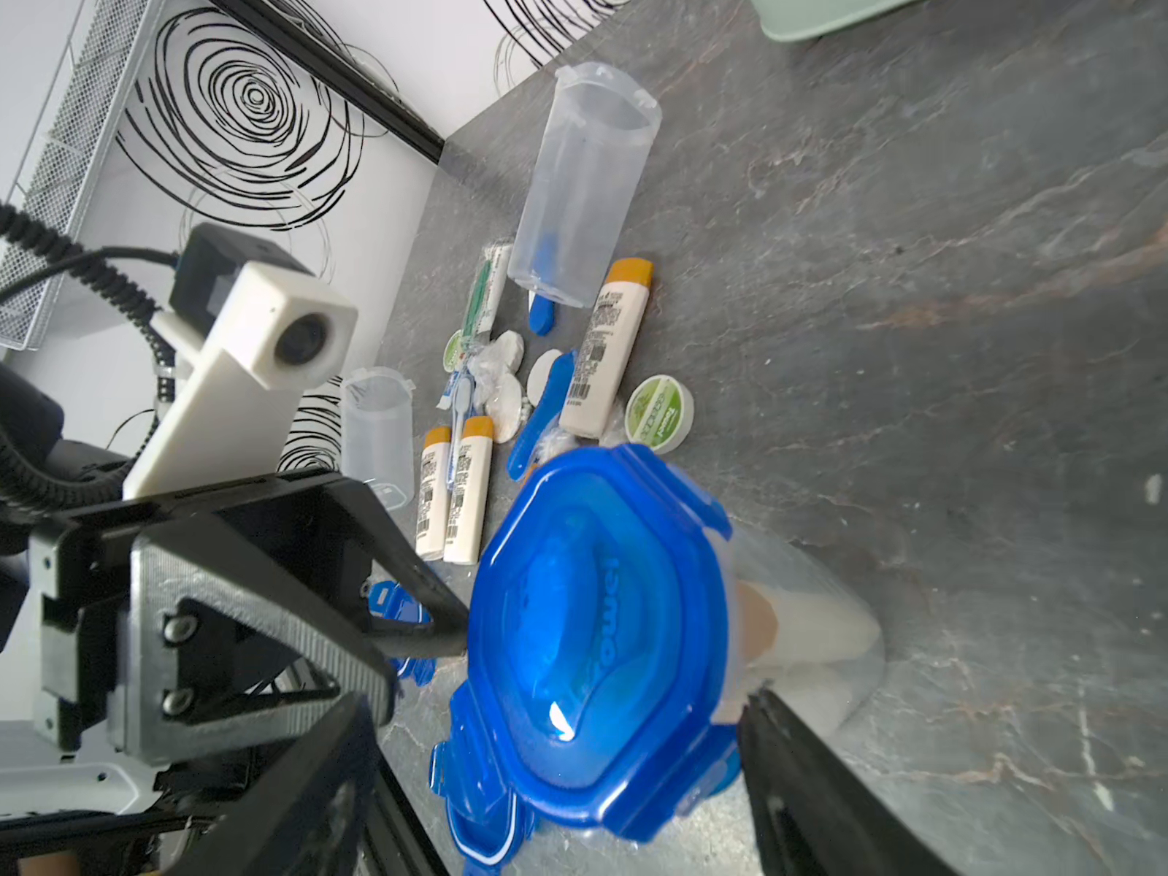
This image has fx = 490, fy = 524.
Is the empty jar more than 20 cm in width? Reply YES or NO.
NO
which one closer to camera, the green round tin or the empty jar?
The green round tin
